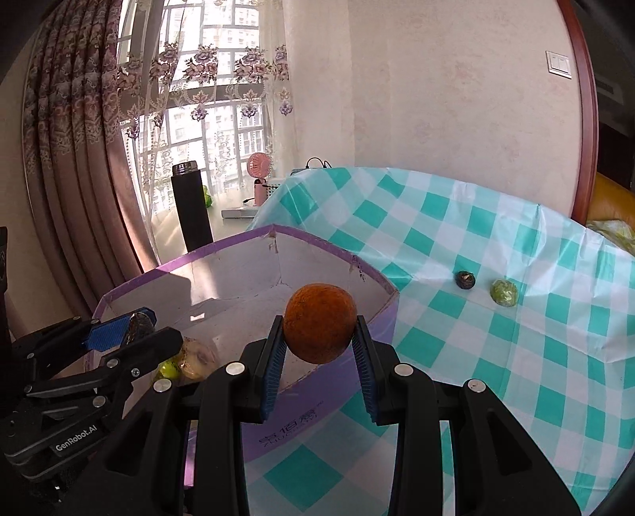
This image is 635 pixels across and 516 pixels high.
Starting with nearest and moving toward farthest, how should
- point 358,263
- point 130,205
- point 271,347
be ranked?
1. point 271,347
2. point 358,263
3. point 130,205

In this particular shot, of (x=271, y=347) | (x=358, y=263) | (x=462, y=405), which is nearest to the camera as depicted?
(x=462, y=405)

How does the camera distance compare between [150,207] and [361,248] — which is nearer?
[361,248]

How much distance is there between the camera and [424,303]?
0.38 m

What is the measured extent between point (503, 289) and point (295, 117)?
1.04m

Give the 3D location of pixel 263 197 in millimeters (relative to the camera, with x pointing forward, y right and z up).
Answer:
(809, -193, 227)

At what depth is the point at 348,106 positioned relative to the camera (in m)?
0.75

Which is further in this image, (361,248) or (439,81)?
(439,81)

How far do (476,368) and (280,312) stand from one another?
0.30 m

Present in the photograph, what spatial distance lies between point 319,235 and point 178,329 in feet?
0.96

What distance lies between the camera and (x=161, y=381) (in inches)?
2.58

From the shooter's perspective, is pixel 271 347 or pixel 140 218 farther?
pixel 140 218

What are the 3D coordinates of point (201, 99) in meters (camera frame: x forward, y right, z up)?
(0.746, -0.481, 0.670)

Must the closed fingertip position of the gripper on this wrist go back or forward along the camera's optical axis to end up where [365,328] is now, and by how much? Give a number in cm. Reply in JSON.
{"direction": "back", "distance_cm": 2.4}

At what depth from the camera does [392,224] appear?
1.576 feet

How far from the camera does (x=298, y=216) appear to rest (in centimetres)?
41.9

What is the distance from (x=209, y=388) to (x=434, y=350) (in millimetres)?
313

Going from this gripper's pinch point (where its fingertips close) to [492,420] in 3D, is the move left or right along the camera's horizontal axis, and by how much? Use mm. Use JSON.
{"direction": "right", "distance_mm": 53}

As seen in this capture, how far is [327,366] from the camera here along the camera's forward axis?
0.17 meters

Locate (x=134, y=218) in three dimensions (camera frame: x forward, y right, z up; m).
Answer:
(0.571, -0.552, 0.135)

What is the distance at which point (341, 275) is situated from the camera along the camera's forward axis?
31.7cm

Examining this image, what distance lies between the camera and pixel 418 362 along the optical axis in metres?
0.28

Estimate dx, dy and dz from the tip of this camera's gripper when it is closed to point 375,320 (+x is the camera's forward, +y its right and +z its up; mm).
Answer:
(69, 46, -11)

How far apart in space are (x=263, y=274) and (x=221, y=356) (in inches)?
6.31

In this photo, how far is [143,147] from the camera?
63.7cm

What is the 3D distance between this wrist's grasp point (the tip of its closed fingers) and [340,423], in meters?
0.17

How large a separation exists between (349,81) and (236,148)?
619 millimetres
